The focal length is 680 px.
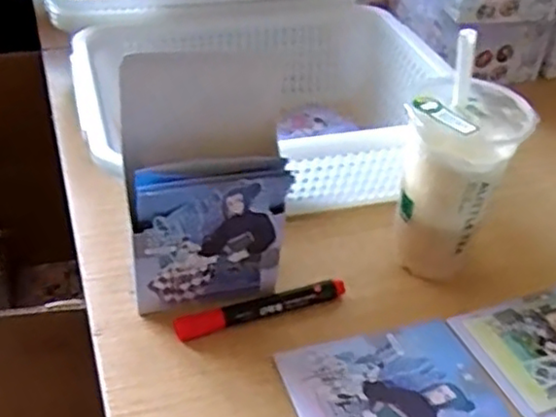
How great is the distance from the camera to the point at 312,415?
1.576 feet

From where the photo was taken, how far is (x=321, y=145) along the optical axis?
21.67 inches

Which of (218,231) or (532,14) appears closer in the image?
(218,231)

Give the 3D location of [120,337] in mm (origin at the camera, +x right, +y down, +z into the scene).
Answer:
(-123, 101, 526)

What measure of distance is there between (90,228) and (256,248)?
19.3cm

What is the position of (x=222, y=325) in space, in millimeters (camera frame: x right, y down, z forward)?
(-44, 91, 533)

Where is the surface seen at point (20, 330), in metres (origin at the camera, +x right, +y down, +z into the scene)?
(-0.226, 0.108, 0.589)

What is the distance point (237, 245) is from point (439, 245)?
16.8 centimetres

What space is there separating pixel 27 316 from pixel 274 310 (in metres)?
0.216

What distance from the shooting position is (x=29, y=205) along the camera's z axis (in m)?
1.148

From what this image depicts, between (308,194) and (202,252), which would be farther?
(308,194)

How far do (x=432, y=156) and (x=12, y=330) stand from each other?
38.3 centimetres

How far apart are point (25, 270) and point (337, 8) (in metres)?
0.745

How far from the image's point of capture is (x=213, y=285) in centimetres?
54.1

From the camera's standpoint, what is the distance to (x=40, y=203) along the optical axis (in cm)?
115.8

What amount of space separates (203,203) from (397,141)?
19.4cm

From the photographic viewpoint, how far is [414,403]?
493 mm

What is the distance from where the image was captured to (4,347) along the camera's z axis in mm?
603

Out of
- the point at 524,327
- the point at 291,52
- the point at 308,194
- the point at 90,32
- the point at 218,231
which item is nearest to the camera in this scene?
the point at 218,231

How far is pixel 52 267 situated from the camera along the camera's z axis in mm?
1200

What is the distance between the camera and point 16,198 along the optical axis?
1.139 m

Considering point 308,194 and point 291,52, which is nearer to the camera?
point 308,194

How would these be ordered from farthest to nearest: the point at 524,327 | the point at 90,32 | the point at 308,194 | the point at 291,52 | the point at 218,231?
the point at 291,52 → the point at 90,32 → the point at 308,194 → the point at 524,327 → the point at 218,231
